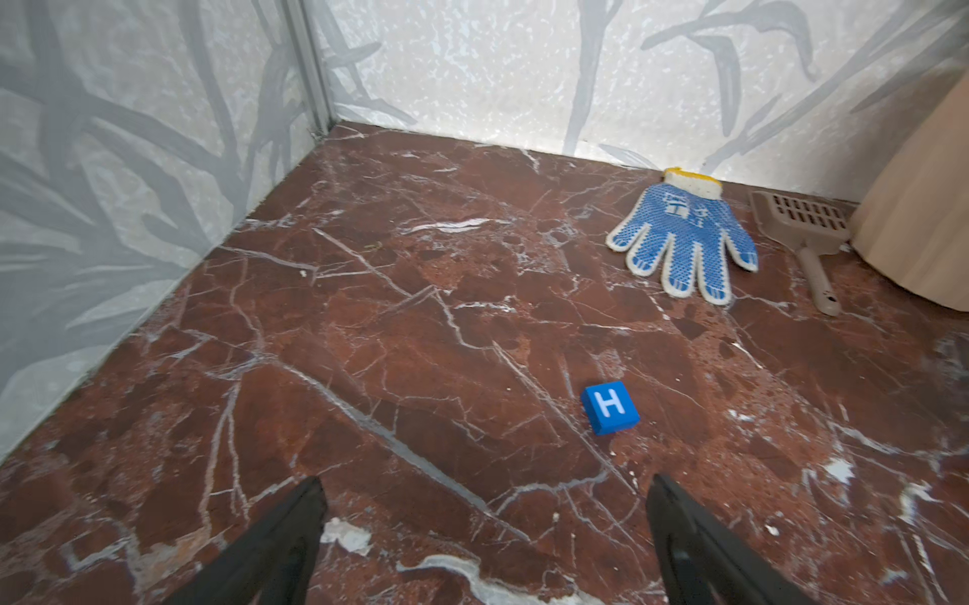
The blue cube near (607, 402) is, relative to the gripper in this image, on the right.
The sideways direction that takes the gripper away from the blue dotted glove is left.
Looking at the image, the blue dotted glove is positioned relative to the blue cube near (607, 402) in this vertical direction: up.
